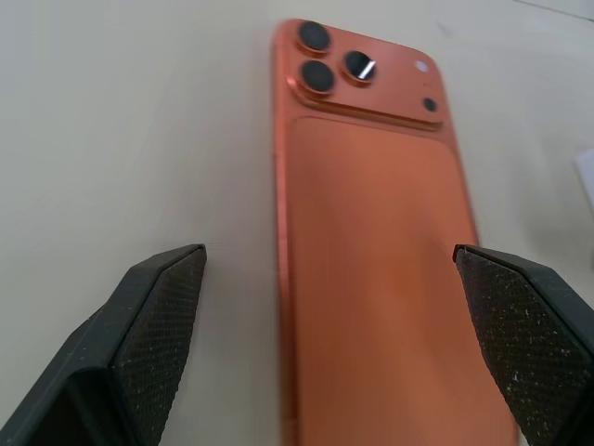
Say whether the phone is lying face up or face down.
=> Face down
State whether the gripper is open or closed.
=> The gripper is open.
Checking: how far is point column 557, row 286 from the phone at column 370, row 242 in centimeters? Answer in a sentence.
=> Measured in 3D, the distance from point column 557, row 286 to the phone at column 370, row 242 is 5.1 cm.
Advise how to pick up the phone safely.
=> Grip it gently by its side edges and avoid pressing on the camera lenses.
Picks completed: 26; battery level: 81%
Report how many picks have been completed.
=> 26 picks have been completed.
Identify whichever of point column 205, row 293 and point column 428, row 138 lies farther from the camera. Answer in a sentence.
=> Of point column 205, row 293 and point column 428, row 138, the one farther from the camera is point column 428, row 138.
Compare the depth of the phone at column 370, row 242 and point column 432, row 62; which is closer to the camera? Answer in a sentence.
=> When the phone at column 370, row 242 and point column 432, row 62 are compared by distance to the camera, the closer is the phone at column 370, row 242.
